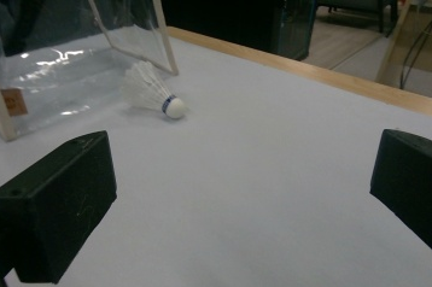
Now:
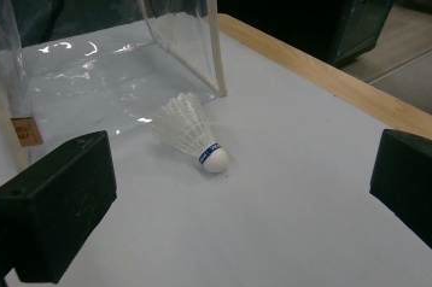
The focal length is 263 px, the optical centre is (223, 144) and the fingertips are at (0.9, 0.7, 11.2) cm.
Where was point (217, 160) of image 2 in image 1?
[176, 107]
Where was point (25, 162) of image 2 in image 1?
[13, 132]
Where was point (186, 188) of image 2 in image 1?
[154, 131]
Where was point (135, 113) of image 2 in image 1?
[102, 94]
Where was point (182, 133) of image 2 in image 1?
[145, 89]
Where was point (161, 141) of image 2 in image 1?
[129, 106]
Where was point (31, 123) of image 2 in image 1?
[18, 95]
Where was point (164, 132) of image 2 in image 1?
[130, 90]
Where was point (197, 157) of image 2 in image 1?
[160, 109]
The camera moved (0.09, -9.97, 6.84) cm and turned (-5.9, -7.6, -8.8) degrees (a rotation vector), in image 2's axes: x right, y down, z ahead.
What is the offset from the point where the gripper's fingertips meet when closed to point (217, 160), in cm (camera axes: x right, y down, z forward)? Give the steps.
Match in image 1: (176, 107)
Lens distortion: small
With the camera's turn undone = (176, 107) rotated by (5.9, 7.6, 8.8) degrees = (219, 75)
Parallax in y = 75 − 160 = -85 px
Pixels from centre = 75 − 144 = -69 px
Depth = (focal length × move down − pixels from centre × move ahead) ÷ parallax = (263 × (-9.97) − (-69) × 6.84) ÷ (-85) = (-2622.11 − (-471.96)) ÷ (-85) = -2150.15 ÷ (-85) = 25.3 cm
Right of the camera = (x − centre x) × depth ÷ focal length = (217 − 223) × 25.3 ÷ 263 = -0.6 cm
Down from the camera = (y − centre y) × depth ÷ focal length = (160 − 144) × 25.3 ÷ 263 = 1.5 cm
Offset = (right, down, depth) − fingertips = (-0.6, 1.5, 25.3) − (0.9, 0.7, 11.2) = (-1.5, 0.8, 14.1) cm
Is that point where the fingertips would close? no
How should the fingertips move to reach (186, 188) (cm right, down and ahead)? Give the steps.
Match in image 1: (154, 131)
Lens distortion: small
With the camera's turn undone = (154, 131) rotated by (5.9, 7.6, 8.8) degrees = (194, 97)
Parallax in y = 97 − 188 = -91 px
Pixels from centre = 97 − 144 = -47 px
Depth = (focal length × move down − pixels from centre × move ahead) ÷ parallax = (263 × (-9.97) − (-47) × 6.84) ÷ (-91) = (-2622.11 − (-321.48)) ÷ (-91) = -2300.63 ÷ (-91) = 25.3 cm
Right of the camera = (x − centre x) × depth ÷ focal length = (186 − 223) × 25.3 ÷ 263 = -3.6 cm
Down from the camera = (y − centre y) × depth ÷ focal length = (188 − 144) × 25.3 ÷ 263 = 4.2 cm
Offset = (right, down, depth) − fingertips = (-3.6, 4.2, 25.3) − (0.9, 0.7, 11.2) = (-4.5, 3.5, 14.1) cm
Is that point where the fingertips would close? no
